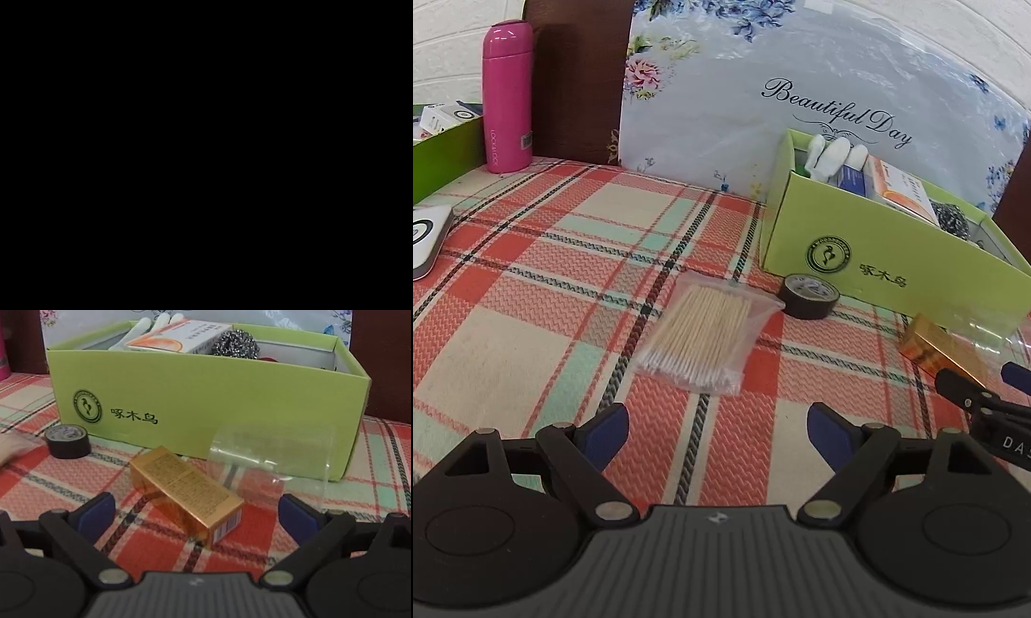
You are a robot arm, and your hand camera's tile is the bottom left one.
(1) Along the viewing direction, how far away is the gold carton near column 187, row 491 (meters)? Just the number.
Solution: 0.17
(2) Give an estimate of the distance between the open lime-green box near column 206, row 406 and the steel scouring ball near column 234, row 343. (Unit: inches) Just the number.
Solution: 3
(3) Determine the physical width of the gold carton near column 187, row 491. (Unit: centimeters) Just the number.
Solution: 4
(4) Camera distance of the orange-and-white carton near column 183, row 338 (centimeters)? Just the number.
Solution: 25
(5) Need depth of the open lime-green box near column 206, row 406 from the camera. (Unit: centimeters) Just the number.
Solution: 21
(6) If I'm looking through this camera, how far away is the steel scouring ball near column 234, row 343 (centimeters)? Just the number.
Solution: 23
